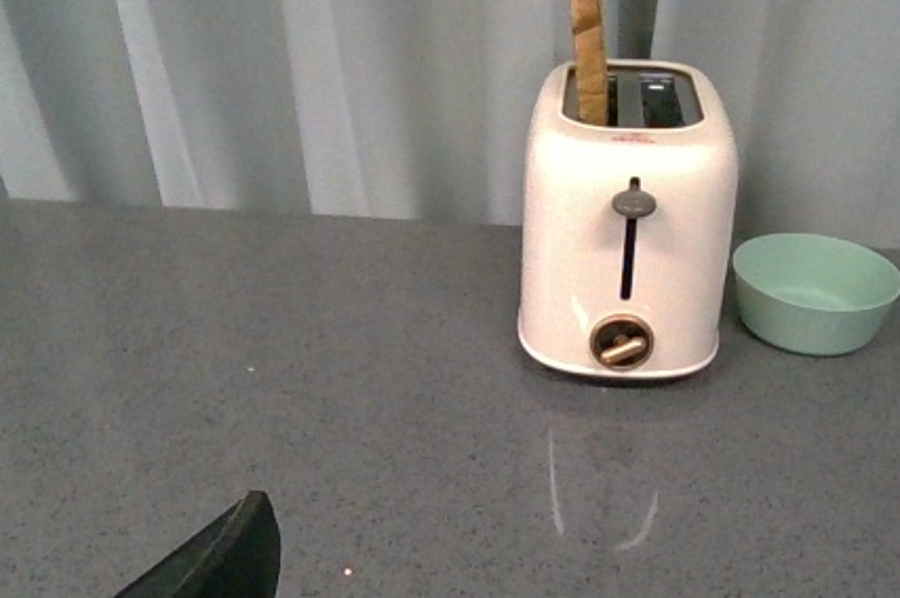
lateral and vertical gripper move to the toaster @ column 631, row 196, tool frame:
4.7 centimetres right, 8.8 centimetres down
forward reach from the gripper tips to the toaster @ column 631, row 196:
36.4 centimetres
